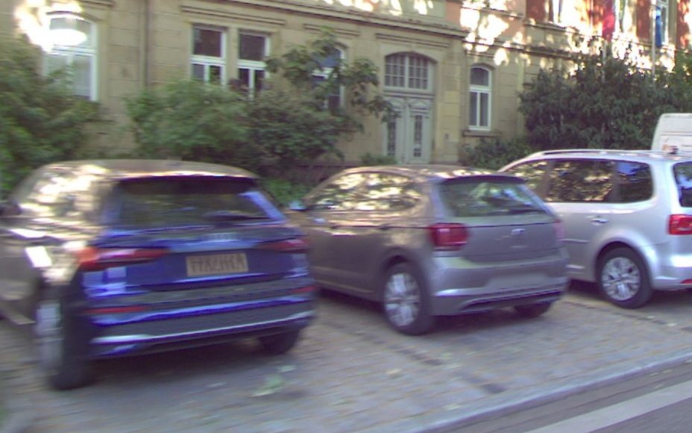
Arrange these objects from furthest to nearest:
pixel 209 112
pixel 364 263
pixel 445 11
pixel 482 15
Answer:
1. pixel 482 15
2. pixel 445 11
3. pixel 209 112
4. pixel 364 263

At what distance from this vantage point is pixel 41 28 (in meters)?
15.4

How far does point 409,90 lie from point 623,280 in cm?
1263

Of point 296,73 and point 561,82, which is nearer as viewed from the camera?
point 296,73

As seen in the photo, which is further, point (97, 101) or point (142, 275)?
point (97, 101)

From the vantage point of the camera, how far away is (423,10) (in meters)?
19.4

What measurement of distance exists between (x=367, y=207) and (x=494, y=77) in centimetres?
1585

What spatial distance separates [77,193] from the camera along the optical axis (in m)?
5.29

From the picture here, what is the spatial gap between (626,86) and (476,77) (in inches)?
180

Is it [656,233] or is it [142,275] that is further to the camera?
[656,233]

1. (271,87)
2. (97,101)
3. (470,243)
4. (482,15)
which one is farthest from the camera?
(482,15)

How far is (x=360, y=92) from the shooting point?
17292 mm

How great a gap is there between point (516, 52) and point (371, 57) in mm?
5840

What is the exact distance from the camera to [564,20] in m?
23.4

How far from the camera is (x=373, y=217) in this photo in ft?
22.9

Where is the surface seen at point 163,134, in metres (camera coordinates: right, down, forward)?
(-3.04, -1.37, 13.14)

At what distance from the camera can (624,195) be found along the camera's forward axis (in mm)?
7607

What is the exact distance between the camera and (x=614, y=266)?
770cm

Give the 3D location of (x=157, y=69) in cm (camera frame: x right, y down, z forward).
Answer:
(-385, -298, 1601)

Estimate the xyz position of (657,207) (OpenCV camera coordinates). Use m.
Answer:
(3.20, -0.08, 7.27)

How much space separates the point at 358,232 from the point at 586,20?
63.8 feet

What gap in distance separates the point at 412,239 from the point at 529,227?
3.51 feet

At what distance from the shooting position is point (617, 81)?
779 inches
